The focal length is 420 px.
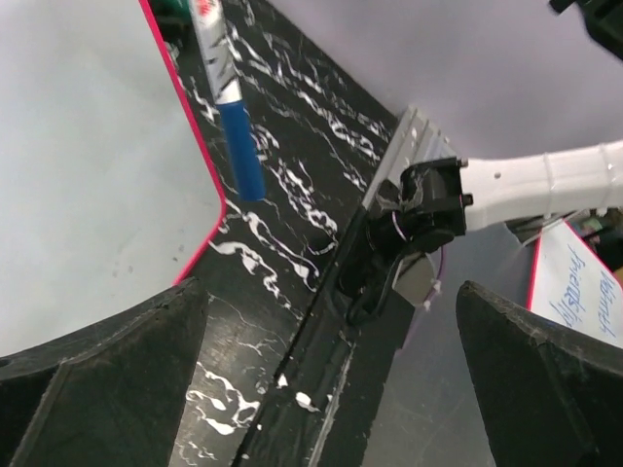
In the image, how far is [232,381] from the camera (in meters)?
0.39

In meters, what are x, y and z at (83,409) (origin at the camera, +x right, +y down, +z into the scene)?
(-0.042, 0.033, 0.080)

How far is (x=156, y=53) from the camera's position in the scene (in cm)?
28.2

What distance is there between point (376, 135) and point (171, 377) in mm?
578

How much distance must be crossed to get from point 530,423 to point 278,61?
583 mm

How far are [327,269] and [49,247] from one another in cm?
30.1

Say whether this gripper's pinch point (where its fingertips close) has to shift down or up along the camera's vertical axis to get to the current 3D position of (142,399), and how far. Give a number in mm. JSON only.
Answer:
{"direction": "down", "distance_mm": 21}

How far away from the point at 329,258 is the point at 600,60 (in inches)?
17.94

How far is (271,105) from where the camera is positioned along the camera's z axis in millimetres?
551

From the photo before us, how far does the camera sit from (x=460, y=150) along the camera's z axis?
74.3 centimetres

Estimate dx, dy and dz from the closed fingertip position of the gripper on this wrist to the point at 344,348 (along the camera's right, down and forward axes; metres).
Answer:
(0.030, 0.108, 0.313)

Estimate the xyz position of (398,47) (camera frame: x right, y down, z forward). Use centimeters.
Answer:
(13.6, -28.9, 64.6)

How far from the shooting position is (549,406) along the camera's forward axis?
8.2 centimetres

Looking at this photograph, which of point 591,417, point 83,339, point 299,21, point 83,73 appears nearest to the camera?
point 591,417

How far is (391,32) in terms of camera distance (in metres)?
0.63

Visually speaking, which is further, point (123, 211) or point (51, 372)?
point (123, 211)

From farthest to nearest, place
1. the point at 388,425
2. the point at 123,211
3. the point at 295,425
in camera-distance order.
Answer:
the point at 388,425
the point at 295,425
the point at 123,211

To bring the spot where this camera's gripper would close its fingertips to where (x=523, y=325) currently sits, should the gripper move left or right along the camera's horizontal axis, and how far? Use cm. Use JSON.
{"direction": "right", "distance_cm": 4.4}

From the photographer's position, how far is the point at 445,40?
61.0 cm

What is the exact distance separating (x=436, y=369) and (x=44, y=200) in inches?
17.97

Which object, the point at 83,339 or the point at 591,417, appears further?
the point at 83,339

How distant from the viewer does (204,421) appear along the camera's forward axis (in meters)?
0.36

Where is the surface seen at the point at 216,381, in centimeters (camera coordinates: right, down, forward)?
(-8.4, 13.2, 37.9)

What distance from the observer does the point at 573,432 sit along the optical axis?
0.243 feet

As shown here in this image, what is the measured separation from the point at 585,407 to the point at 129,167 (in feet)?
0.93

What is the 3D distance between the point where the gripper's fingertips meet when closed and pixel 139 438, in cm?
7.3

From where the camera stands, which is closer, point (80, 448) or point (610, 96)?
point (80, 448)
